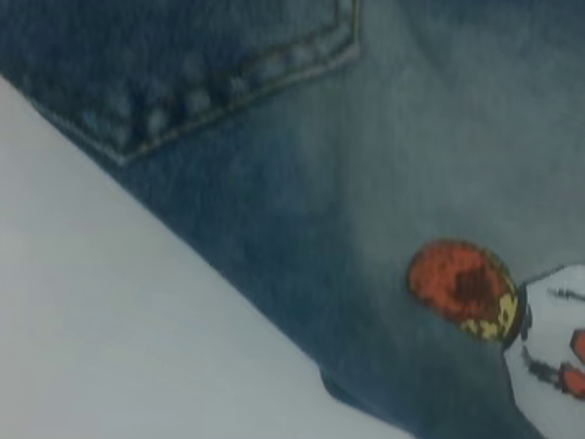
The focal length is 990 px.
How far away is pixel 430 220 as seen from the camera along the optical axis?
0.789 feet

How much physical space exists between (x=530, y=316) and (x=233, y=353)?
0.08 meters

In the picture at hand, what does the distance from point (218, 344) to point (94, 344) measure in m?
0.04

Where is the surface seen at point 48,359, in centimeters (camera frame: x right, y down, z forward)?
(-6.8, 3.9, 27.8)

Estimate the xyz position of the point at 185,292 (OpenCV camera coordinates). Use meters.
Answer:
(-0.030, 0.020, 0.276)

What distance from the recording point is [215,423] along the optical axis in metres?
0.27

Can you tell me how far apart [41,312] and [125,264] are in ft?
0.09

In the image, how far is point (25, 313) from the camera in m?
0.28

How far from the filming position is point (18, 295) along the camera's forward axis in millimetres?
283

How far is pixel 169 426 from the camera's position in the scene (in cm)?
26.9

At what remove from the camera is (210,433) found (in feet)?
0.87

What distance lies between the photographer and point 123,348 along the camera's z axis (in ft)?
0.90

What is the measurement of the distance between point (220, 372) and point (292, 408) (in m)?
0.02

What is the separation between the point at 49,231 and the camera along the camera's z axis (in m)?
0.29

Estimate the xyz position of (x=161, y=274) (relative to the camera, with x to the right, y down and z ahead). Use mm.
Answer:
(-37, 15, 278)

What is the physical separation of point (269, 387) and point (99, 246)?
0.06 meters

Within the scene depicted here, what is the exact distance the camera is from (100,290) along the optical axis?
280mm
